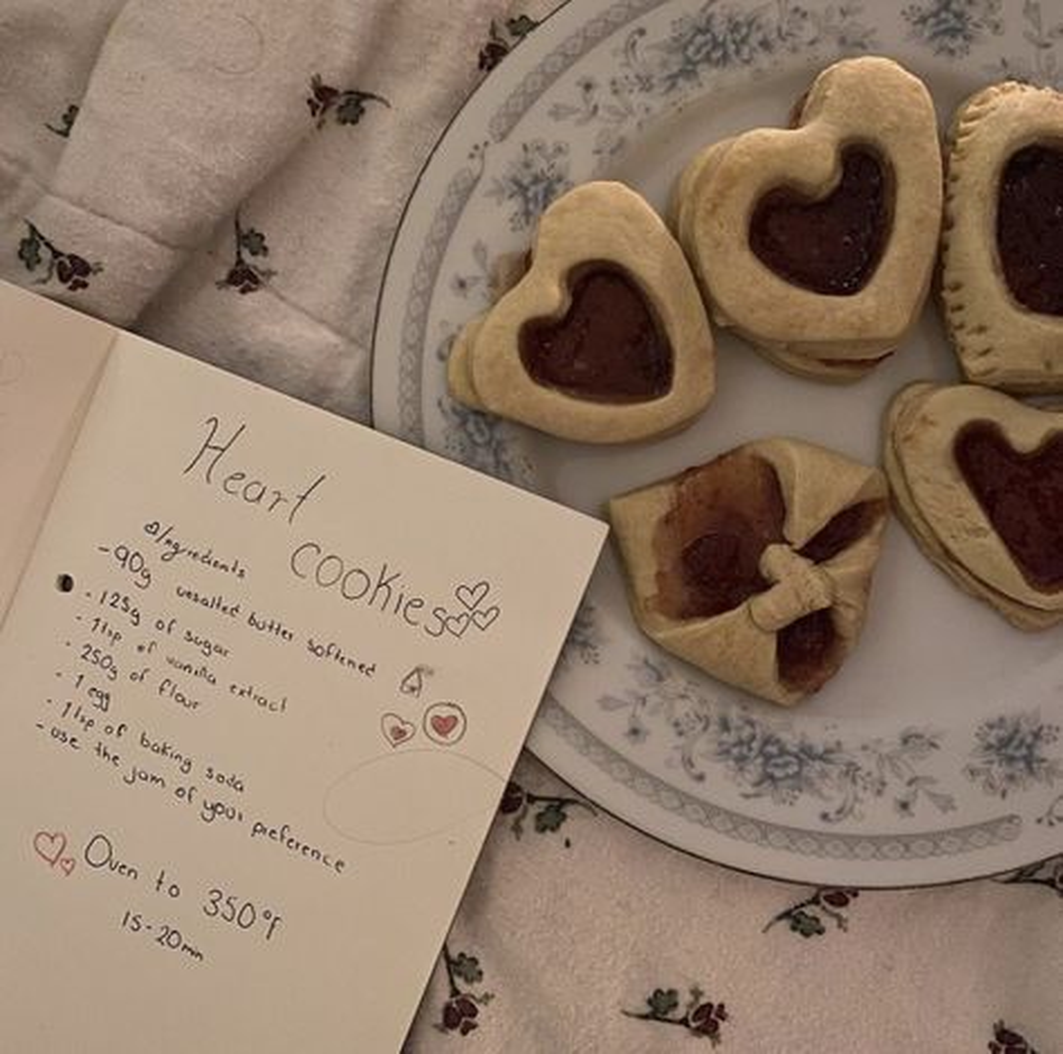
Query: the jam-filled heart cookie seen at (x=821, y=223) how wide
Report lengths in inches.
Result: 2.3 inches
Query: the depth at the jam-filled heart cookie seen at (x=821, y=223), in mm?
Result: 494 millimeters
